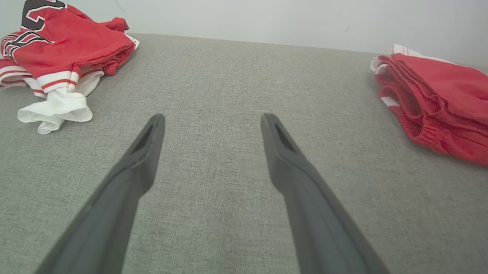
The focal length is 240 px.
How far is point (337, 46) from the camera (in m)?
0.605
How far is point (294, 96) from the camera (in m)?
0.282
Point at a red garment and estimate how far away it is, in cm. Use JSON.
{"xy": [63, 44], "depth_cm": 29.5}
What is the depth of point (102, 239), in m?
0.057
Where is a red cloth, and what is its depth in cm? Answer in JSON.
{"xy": [457, 112], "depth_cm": 19.7}
